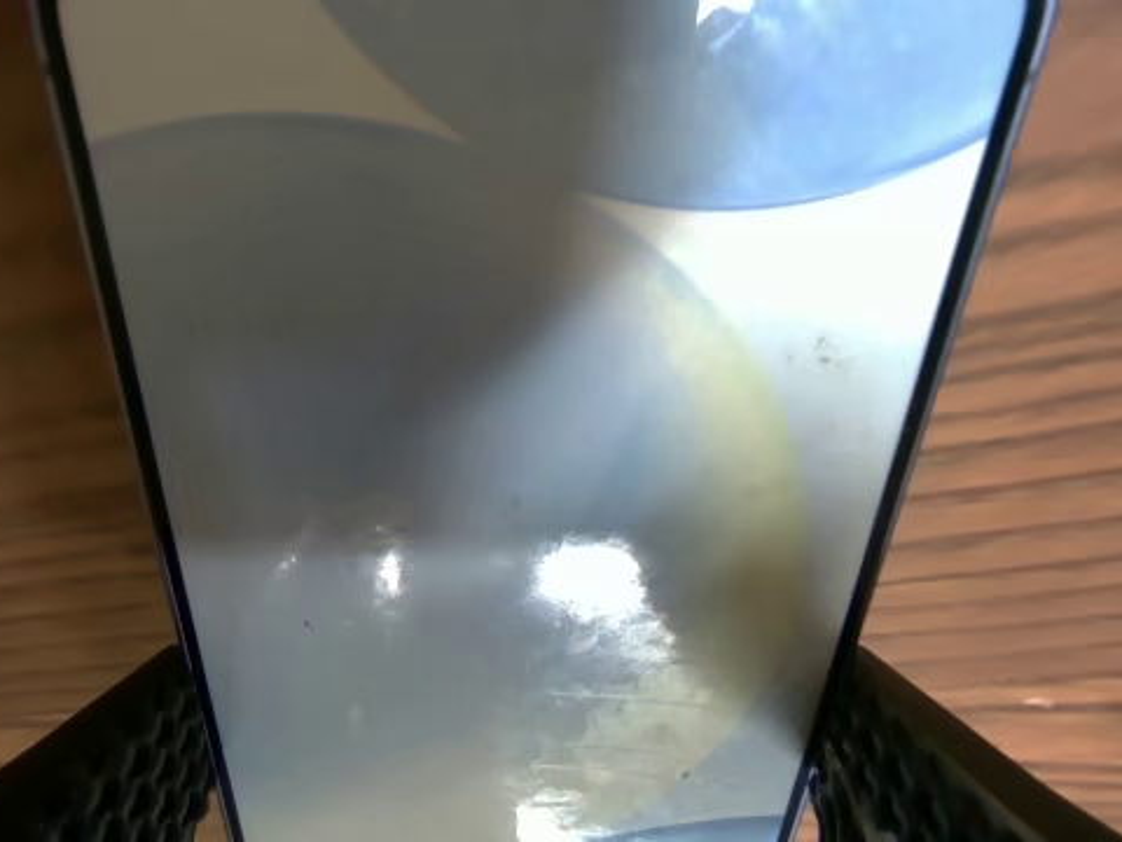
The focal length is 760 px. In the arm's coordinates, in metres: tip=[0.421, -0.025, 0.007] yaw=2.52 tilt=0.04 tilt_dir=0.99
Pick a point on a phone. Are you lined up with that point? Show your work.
Phone: pixel (531, 249)
Going straight down, the gripper lands at: (483, 691)
Gap right in the image ≈ 0.004 m
Gap up in the image ≈ 0.057 m
Image right, in the arm's axes = (cos(yaw), sin(yaw)) = (cos(2.52), sin(2.52)) = (-0.813, 0.582)
Image up, in the arm's axes = (-sin(yaw), cos(yaw)) = (-0.582, -0.813)
Move = gap right * image right + gap up * image up = 0.004 * (-0.813, 0.582) + 0.057 * (-0.582, -0.813) = (-0.036, -0.044) m
Target = tip + move = (0.421, -0.025) + (-0.036, -0.044) = (0.385, -0.069) m
Length of the move = sqrt((-0.036)^2 + (-0.044)^2) = 0.057 m
Lined up (within 0.02 m)? 0.057 >= 0.02, so no
